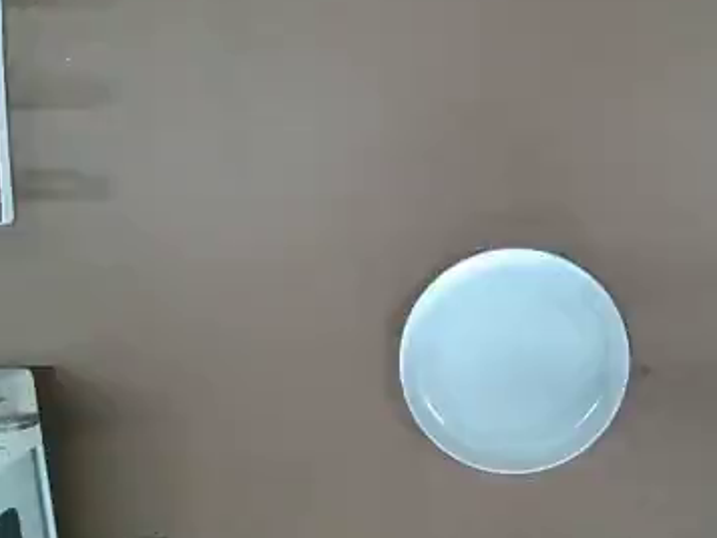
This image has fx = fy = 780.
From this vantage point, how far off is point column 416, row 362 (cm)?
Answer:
That's 63.4 cm.
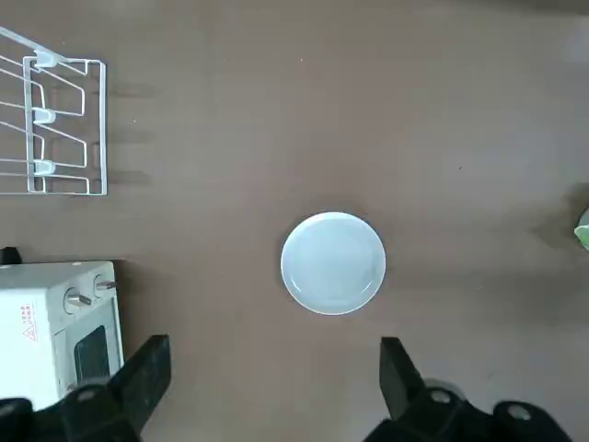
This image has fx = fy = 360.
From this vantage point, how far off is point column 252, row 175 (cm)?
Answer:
That's 63.6 cm.
